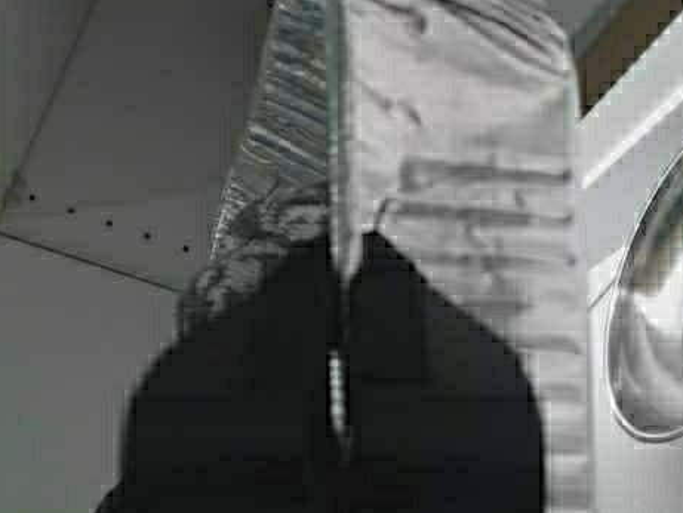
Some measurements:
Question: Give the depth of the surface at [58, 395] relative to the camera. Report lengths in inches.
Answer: The depth is 27.2 inches.

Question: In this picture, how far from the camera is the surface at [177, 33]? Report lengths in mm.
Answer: 812 millimetres.

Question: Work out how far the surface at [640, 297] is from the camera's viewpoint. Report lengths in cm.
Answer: About 84.8 centimetres.

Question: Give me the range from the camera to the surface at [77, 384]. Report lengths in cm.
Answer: Somewhere near 69.8 centimetres.

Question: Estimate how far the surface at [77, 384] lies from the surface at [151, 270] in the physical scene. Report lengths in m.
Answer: I'd say 0.102 metres.

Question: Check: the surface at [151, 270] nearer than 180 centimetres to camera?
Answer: Yes

